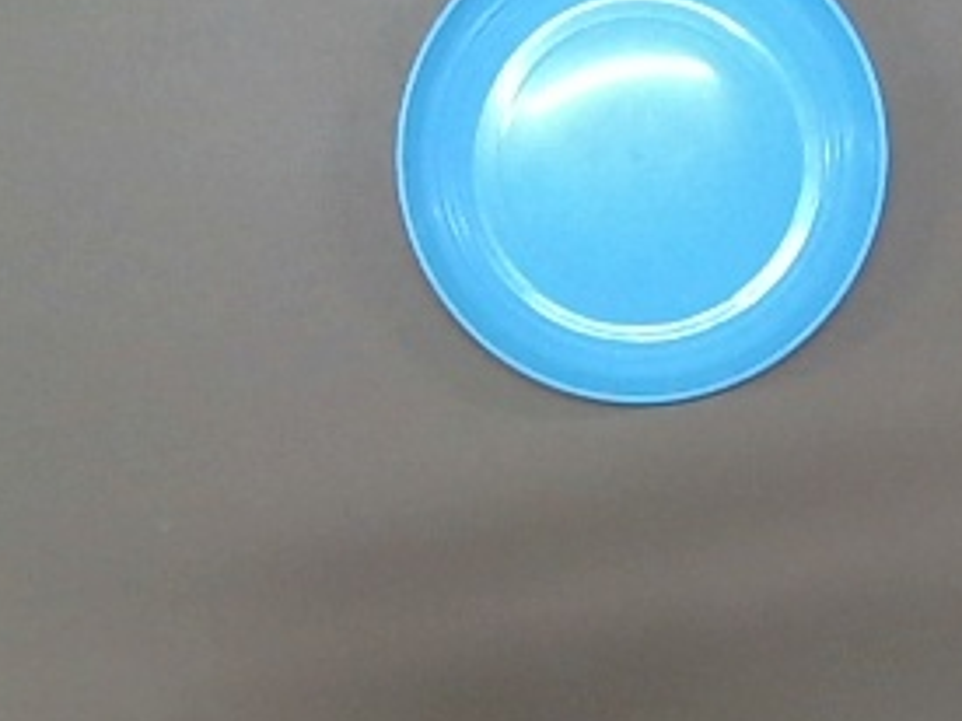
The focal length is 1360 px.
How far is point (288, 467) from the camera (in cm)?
58.7
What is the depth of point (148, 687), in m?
0.60
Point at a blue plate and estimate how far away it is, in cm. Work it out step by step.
Position in the image: (641, 131)
Edge pixels: (400, 155), (886, 155)
Apparent size = 886 − 400 = 486 px
Physical size ≈ 19.7 cm
Distance from the camera = focal length × physical size / apparent size = 1360 × 19.7 / 486 = 55.1 cm
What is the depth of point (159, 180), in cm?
57.1
